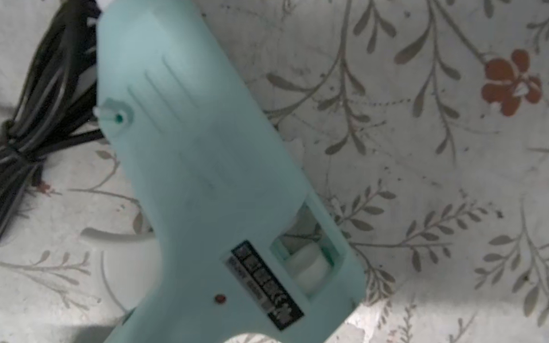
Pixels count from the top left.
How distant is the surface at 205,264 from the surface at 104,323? 61 millimetres or so.
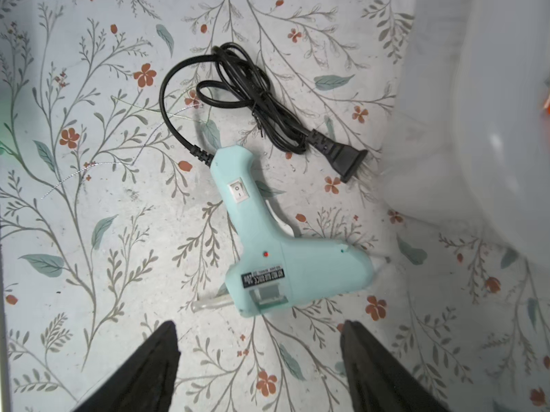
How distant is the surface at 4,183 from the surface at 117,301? 128 millimetres or so.
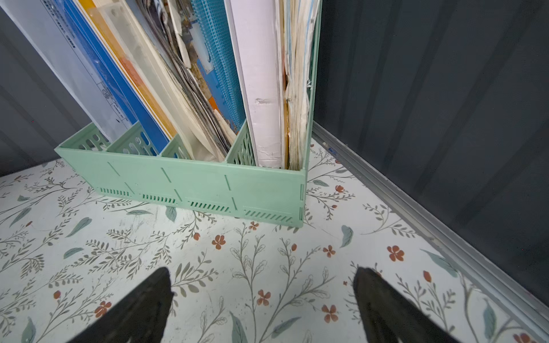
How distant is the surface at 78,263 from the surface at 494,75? 464 millimetres or so.
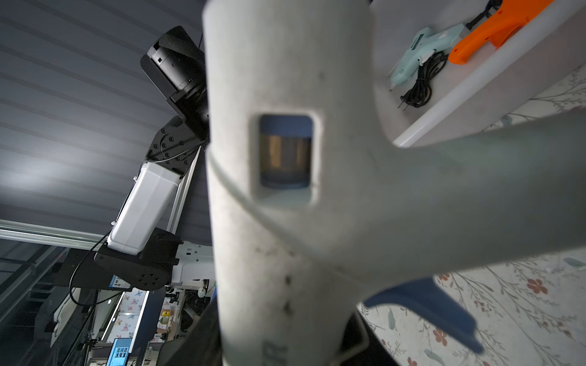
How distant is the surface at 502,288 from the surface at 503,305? 17 millimetres or so.
